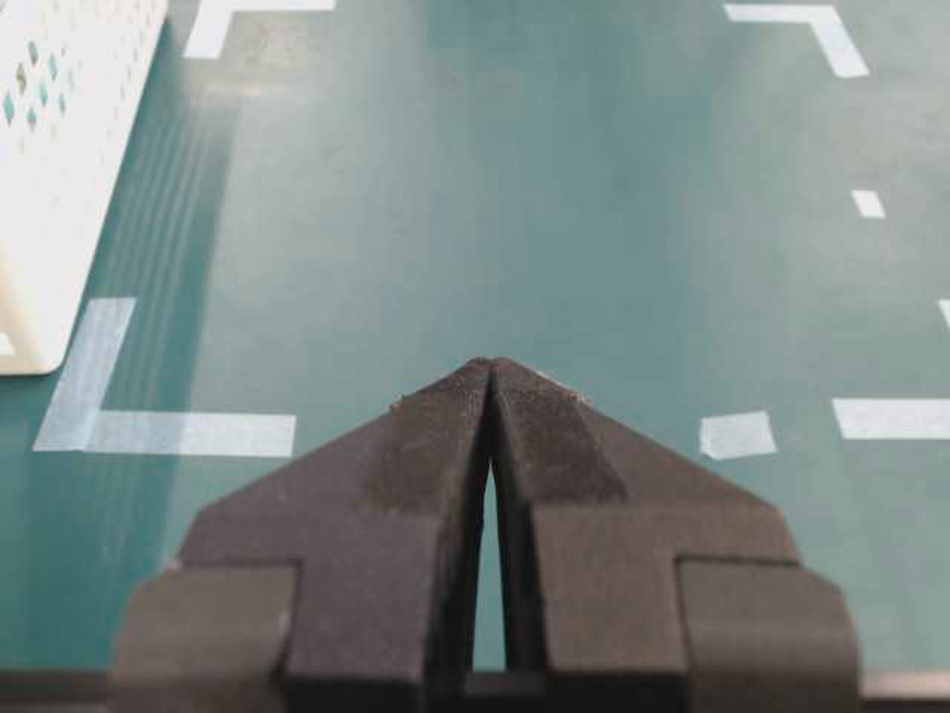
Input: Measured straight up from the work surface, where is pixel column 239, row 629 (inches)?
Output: 8.0 inches
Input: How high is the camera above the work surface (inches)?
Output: 10.3 inches
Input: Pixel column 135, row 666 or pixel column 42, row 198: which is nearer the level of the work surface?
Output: pixel column 42, row 198
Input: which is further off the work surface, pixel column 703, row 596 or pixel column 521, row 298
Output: pixel column 703, row 596
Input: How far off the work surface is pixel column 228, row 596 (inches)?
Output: 7.9 inches
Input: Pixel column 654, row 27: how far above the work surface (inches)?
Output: 0.0 inches
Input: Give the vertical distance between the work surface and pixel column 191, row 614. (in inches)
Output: 7.9 inches
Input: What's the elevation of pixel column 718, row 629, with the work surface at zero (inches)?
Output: 8.0 inches
